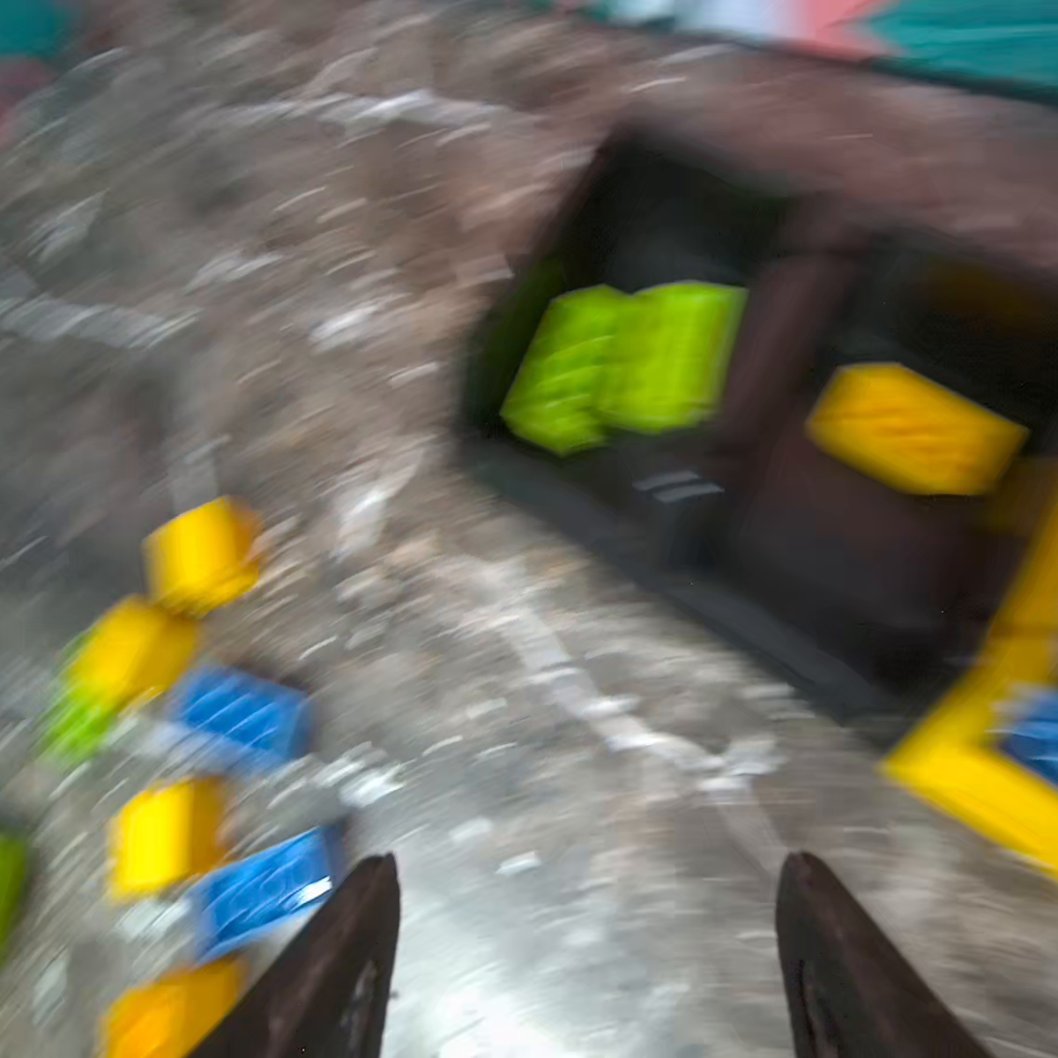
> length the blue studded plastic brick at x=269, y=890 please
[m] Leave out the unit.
0.069
